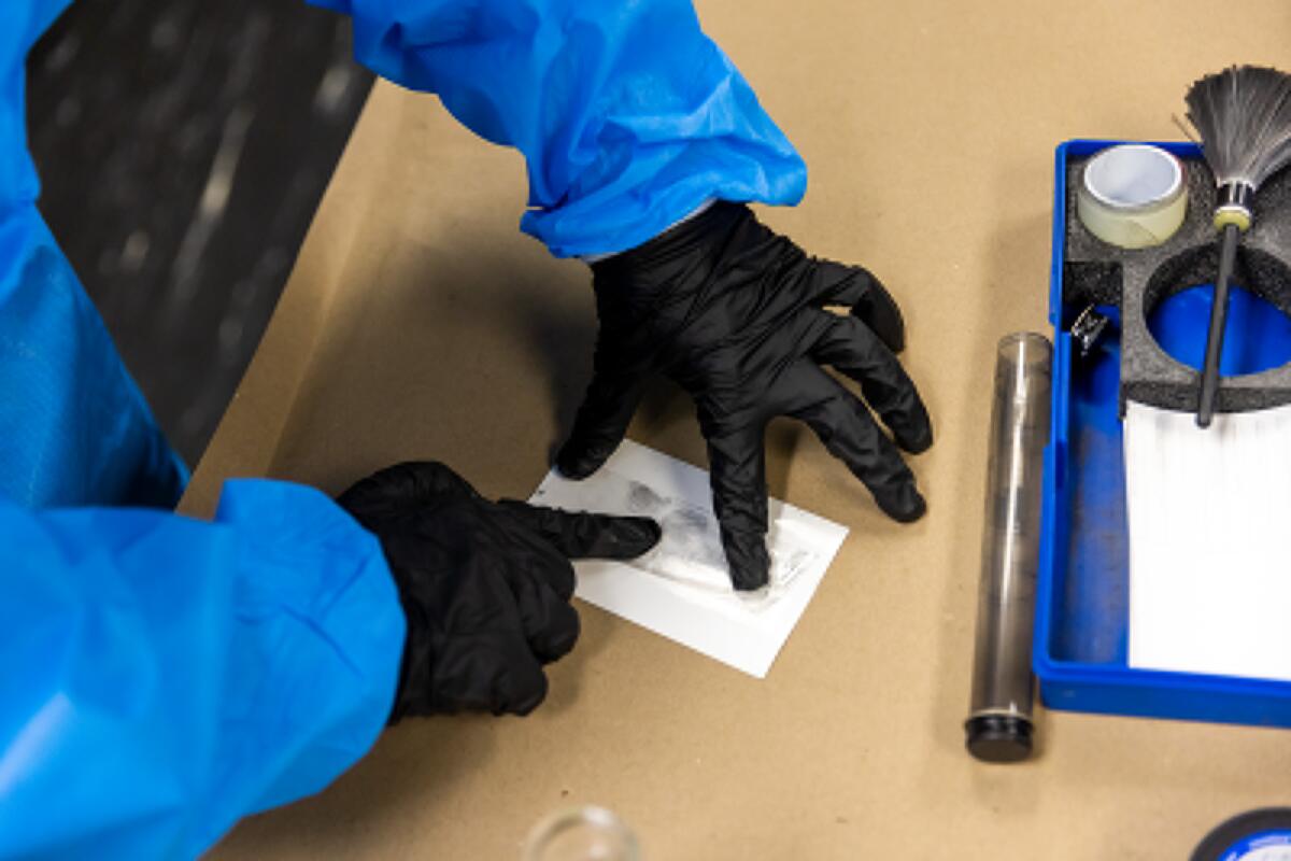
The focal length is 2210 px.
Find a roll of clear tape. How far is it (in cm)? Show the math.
Location: (1132, 195)
Endpoints: (1077, 200), (1187, 189)
Size in pixels = √((1187 − 1077)² + (200 − 189)²) = 111 px
Physical size ≈ 5.4 cm
Depth = focal length × physical size / size in pixels = 2210 × 5.4 / 111 = 107.5 cm
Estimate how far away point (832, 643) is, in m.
1.04
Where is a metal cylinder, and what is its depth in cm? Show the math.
Location: (1011, 552)
Endpoints: (995, 758), (1026, 332)
Size in pixels = √((1026 − 995)² + (758 − 332)²) = 427 px
Physical size ≈ 20.4 cm
Depth = focal length × physical size / size in pixels = 2210 × 20.4 / 427 = 105.6 cm
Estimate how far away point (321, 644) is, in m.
0.90
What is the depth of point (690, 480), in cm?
112.2
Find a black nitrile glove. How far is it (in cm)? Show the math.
Location: (750, 366)
Endpoints: (593, 272), (921, 451)
Size in pixels = √((921 − 593)² + (451 − 272)²) = 374 px
Physical size ≈ 18.4 cm
Depth = focal length × physical size / size in pixels = 2210 × 18.4 / 374 = 108.7 cm
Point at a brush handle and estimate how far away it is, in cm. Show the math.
Location: (1218, 328)
Endpoints: (1202, 426), (1231, 225)
Size in pixels = √((1231 − 1202)² + (426 − 225)²) = 203 px
Physical size ≈ 9.5 cm
Depth = focal length × physical size / size in pixels = 2210 × 9.5 / 203 = 103.4 cm
